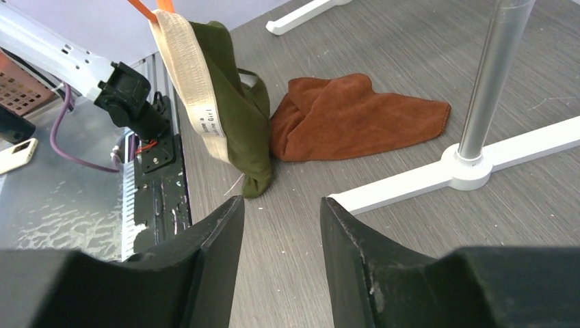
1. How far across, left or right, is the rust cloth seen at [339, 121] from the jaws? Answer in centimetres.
Right 8.2 cm.
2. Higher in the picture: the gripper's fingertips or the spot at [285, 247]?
The gripper's fingertips.
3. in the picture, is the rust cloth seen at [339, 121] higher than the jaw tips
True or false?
True.
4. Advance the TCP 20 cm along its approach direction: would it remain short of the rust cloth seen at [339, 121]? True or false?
True.
